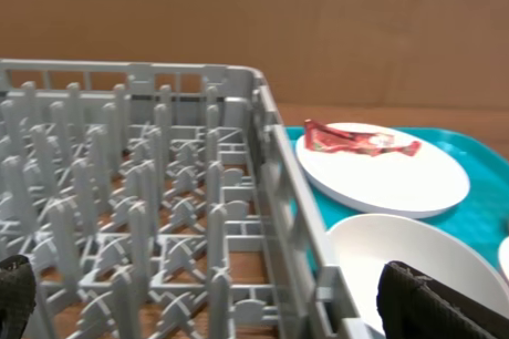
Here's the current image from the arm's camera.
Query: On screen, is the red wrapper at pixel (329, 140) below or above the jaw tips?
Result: Above.
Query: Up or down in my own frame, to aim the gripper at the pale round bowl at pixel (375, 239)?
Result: down
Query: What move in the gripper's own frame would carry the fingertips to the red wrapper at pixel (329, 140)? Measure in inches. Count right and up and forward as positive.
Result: 6, -5, 13
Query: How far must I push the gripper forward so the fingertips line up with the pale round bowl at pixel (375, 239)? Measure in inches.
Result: 7
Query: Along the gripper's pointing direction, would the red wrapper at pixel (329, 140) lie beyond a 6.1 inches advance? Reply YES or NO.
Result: YES.
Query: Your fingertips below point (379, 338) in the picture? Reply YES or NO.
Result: NO.
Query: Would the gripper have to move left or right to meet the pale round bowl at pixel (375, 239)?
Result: right
